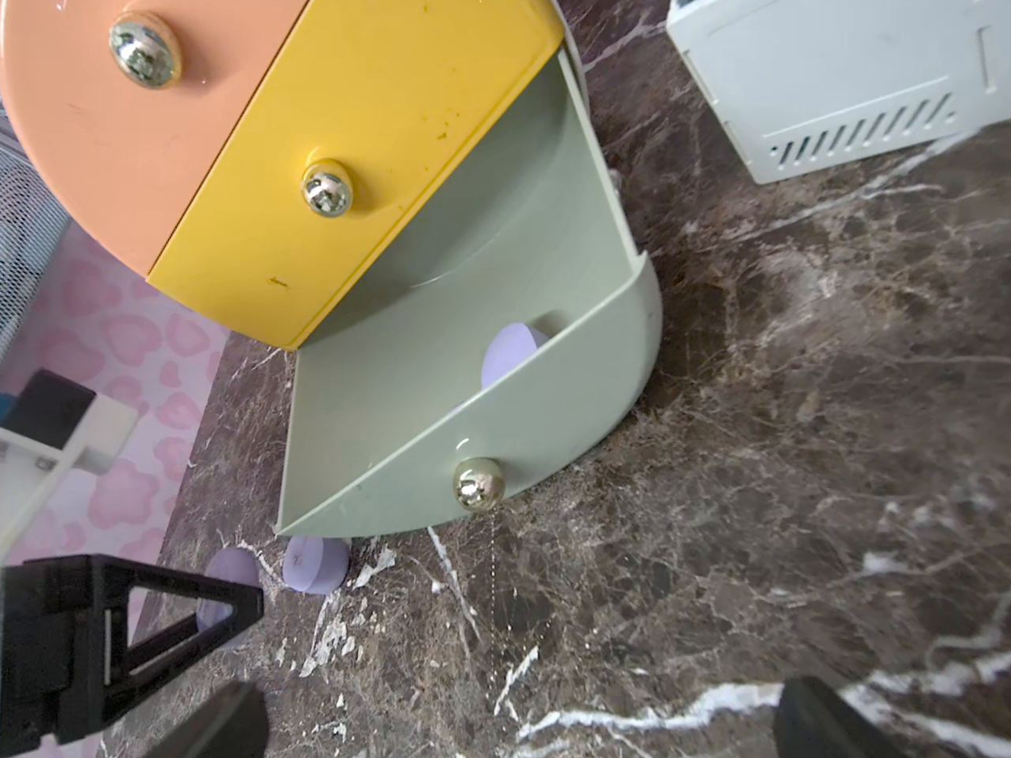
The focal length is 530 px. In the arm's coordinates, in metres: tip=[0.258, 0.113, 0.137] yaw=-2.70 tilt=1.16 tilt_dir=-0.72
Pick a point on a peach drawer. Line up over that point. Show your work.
Peach drawer: pixel (128, 96)
Where the gripper would land: (775, 731)
Gap right in the picture ≈ -0.118 m
Gap up in the picture ≈ 0.195 m
Picture right, in the arm's axes = (cos(yaw), sin(yaw)) = (cos(-2.70), sin(-2.70)) = (-0.904, -0.427)
Picture up, in the arm's axes = (-sin(yaw), cos(yaw)) = (0.427, -0.904)
Move = gap right · picture right + gap up · picture up = -0.118 · (-0.904, -0.427) + 0.195 · (0.427, -0.904) = (0.190, -0.126) m
New position = tip + move = (0.258, 0.113) + (0.190, -0.126) = (0.448, -0.013) m
Distance to move = √(0.190² + (-0.126)²) = 0.228 m
Lined up before moving (within 0.02 m)? 0.228 ≥ 0.02, so no
